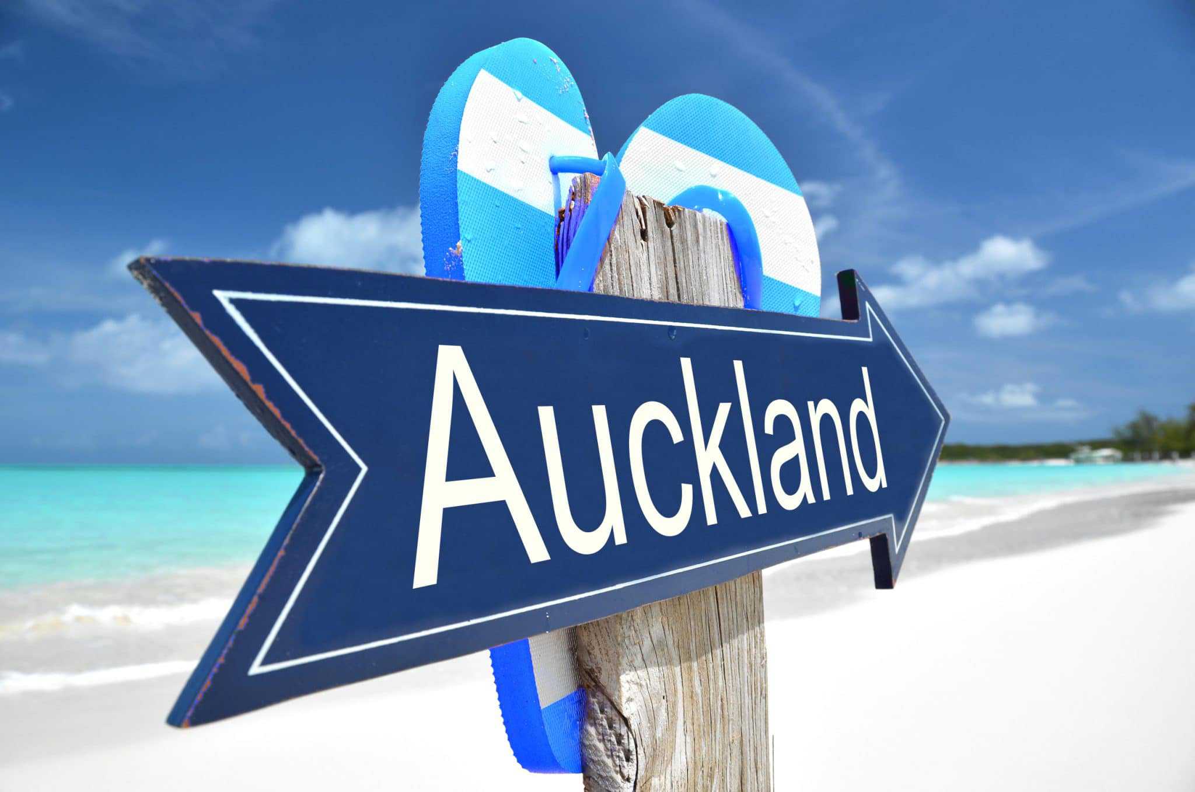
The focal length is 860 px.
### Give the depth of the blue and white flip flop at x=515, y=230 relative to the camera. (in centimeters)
33.1 cm

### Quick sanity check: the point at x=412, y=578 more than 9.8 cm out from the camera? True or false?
true

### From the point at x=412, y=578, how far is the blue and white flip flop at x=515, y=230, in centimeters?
14.9 cm

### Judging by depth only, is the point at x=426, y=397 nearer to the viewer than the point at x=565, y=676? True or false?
true

